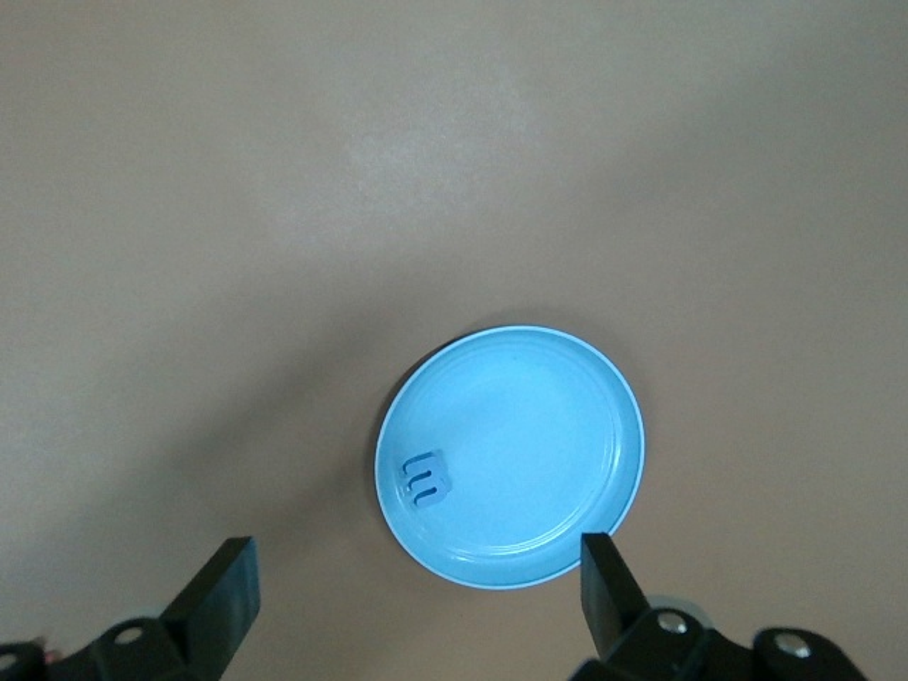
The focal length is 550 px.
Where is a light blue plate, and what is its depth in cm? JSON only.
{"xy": [508, 454], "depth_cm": 41.1}
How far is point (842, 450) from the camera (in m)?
0.47
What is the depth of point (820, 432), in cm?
45.8
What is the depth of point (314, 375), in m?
0.38
